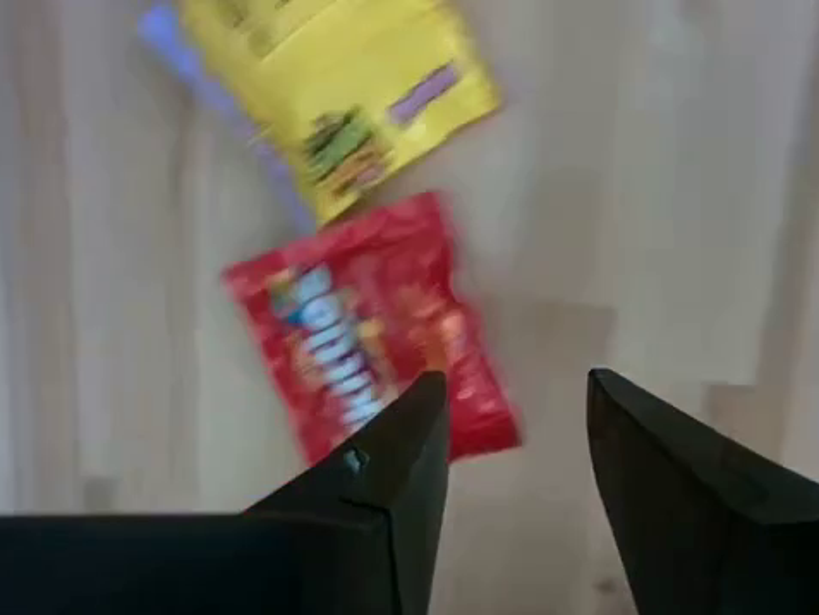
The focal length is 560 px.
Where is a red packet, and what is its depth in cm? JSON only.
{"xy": [368, 335], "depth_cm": 16.8}
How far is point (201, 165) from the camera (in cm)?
17.4
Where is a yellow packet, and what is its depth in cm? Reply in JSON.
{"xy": [344, 86], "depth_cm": 14.9}
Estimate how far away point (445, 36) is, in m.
0.15
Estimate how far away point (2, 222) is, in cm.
18.4
